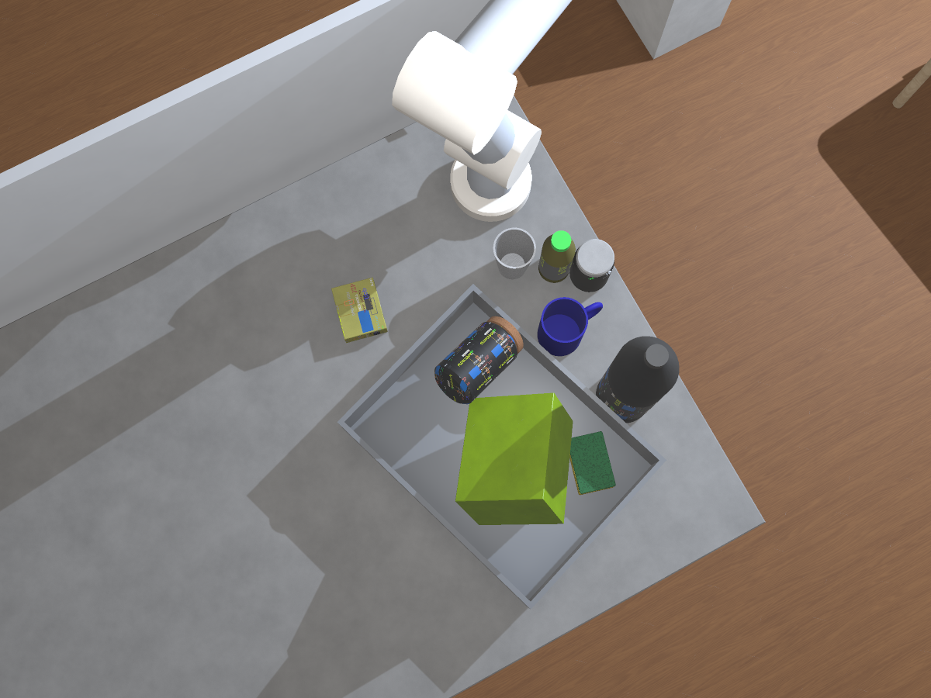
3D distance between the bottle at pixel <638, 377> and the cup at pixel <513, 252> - 0.4 m.
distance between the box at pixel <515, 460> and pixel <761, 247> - 1.5 m.
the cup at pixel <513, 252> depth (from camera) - 1.7 m.
